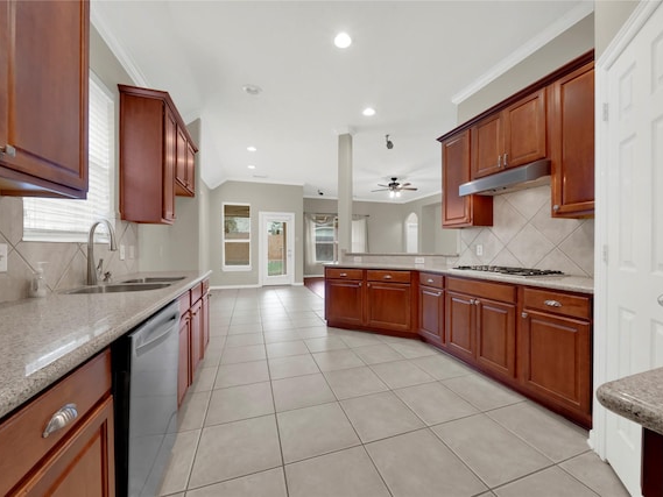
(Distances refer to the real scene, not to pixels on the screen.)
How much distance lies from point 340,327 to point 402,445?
223 centimetres

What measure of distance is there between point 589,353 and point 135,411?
225 centimetres

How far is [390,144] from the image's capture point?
4.65 metres

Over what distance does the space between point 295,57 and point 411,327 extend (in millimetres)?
3064

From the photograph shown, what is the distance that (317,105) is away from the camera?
3.68 m

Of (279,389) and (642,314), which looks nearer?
(642,314)

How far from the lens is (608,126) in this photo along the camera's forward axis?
1437 millimetres

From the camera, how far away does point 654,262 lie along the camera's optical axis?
3.67ft

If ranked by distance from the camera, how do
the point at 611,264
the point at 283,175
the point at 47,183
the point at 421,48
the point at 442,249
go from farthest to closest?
the point at 442,249 → the point at 283,175 → the point at 421,48 → the point at 611,264 → the point at 47,183

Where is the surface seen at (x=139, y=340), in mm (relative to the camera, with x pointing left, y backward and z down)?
(698, -1071, 334)

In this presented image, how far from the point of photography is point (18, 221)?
1.41 meters

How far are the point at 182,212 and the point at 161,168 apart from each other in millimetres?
1494

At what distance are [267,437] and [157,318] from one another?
0.95 m

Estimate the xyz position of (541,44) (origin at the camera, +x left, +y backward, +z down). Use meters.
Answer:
(-1.83, -2.45, -1.78)

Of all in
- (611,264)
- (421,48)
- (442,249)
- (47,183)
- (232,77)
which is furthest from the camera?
(442,249)

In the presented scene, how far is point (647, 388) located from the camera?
47cm

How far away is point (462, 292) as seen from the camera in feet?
8.46

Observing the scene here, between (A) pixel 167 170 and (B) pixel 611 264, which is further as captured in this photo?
(A) pixel 167 170

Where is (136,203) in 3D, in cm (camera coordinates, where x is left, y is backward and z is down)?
(161, -244, -38)

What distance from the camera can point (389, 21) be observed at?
231cm

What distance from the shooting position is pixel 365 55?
272cm

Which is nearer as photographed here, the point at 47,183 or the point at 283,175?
the point at 47,183

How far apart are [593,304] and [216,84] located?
3877 mm
